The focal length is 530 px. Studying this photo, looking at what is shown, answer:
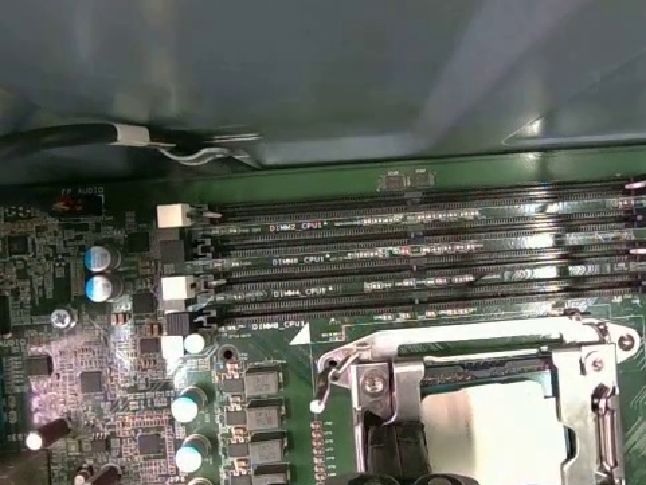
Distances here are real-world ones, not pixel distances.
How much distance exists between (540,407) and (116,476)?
13.4cm

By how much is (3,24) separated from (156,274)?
108mm

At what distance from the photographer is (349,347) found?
0.551ft

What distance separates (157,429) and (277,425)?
4.0cm

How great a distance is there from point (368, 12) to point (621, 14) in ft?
0.11

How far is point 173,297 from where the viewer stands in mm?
153

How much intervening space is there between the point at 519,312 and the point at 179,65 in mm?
126

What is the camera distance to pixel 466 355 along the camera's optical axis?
0.538 ft

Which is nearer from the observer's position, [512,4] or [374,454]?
[512,4]

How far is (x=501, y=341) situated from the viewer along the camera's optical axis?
164 mm

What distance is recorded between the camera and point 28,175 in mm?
151

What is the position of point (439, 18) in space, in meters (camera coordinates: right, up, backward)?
(0.016, 0.031, -0.072)

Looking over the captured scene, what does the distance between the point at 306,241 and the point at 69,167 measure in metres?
0.07

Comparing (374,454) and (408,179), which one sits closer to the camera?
(374,454)

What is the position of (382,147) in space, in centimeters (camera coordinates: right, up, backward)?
(1.8, 2.8, -15.6)

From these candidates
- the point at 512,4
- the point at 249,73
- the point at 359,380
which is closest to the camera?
the point at 512,4

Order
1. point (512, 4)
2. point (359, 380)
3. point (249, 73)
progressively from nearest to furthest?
point (512, 4), point (249, 73), point (359, 380)

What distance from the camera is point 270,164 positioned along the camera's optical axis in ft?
0.56

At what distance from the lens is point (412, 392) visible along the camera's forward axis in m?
0.16

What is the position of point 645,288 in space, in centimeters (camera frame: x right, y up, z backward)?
(10.1, -1.4, -15.9)

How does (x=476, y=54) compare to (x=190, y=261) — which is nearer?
(x=476, y=54)

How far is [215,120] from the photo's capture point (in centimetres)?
12.6

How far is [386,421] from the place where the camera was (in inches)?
6.40
